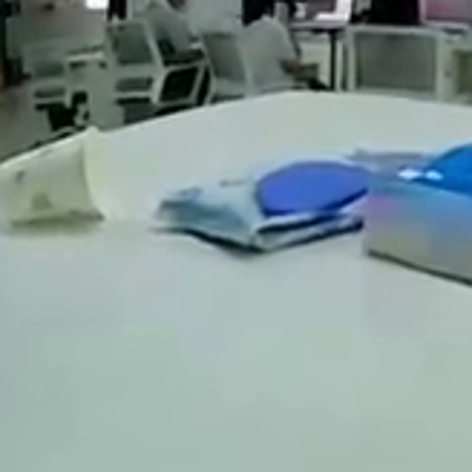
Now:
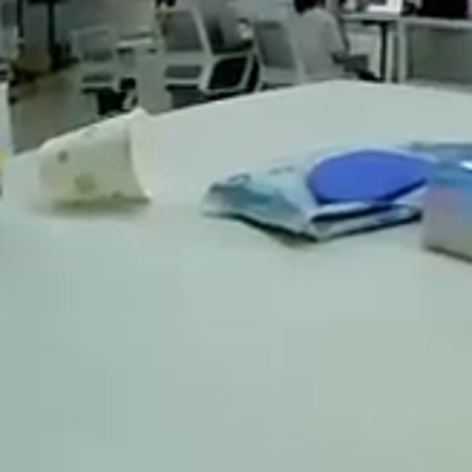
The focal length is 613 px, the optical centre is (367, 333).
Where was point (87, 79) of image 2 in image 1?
[39, 94]
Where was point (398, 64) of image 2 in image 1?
[347, 72]
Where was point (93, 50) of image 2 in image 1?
[45, 65]
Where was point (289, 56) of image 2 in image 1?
[239, 66]
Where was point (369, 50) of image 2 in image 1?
[319, 58]
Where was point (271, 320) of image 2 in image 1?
[220, 330]
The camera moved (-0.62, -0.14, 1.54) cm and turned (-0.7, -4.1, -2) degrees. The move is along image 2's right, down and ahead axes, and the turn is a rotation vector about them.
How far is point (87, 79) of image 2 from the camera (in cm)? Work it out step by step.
Match in image 1: (39, 94)
Lens distortion: too large to triangulate
Depth by eye ≈ 448.0 cm
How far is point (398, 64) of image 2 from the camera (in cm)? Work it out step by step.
Match in image 1: (347, 72)
Lens distortion: too large to triangulate
Depth by eye ≈ 337.1 cm
